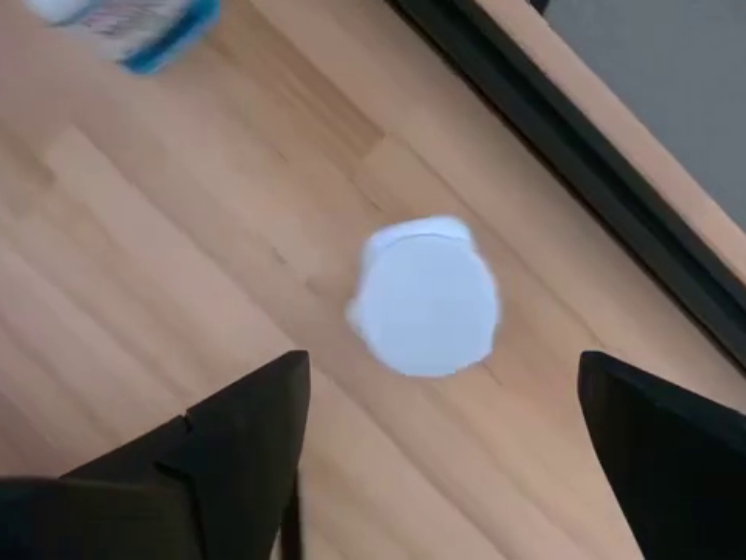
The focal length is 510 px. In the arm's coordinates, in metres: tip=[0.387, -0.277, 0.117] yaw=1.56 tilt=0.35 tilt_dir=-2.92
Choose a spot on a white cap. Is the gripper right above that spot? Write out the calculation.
White cap: pixel (425, 308)
Spot straight below the gripper: (449, 348)
Error right in the image ≈ -0.006 m
Error up in the image ≈ 0.010 m
Image right, in the arm's axes = (cos(yaw), sin(yaw)) = (cos(1.56), sin(1.56)) = (0.011, 1.000)
Image up, in the arm's axes = (-sin(yaw), cos(yaw)) = (-1.000, 0.011)
Move = error right · image right + error up · image up = -0.006 · (0.011, 1.000) + 0.010 · (-1.000, 0.011) = (-0.010, -0.006) m
New position = tip + move = (0.387, -0.277) + (-0.010, -0.006) = (0.377, -0.283) m
Length of the move = √((-0.010)² + (-0.006)²) = 0.012 m
Lined up (within 0.02 m)? 0.012 < 0.02, so yes
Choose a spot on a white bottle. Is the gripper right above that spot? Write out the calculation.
White bottle: pixel (137, 30)
Spot straight below the gripper: (449, 348)
Error right in the image ≈ -0.115 m
Error up in the image ≈ 0.109 m
Image right, in the arm's axes = (cos(yaw), sin(yaw)) = (cos(1.56), sin(1.56)) = (0.011, 1.000)
Image up, in the arm's axes = (-sin(yaw), cos(yaw)) = (-1.000, 0.011)
Move = error right · image right + error up · image up = -0.115 · (0.011, 1.000) + 0.109 · (-1.000, 0.011) = (-0.110, -0.114) m
New position = tip + move = (0.387, -0.277) + (-0.110, -0.114) = (0.277, -0.391) m
Length of the move = √((-0.110)² + (-0.114)²) = 0.158 m
Lined up (within 0.02 m)? 0.158 ≥ 0.02, so no
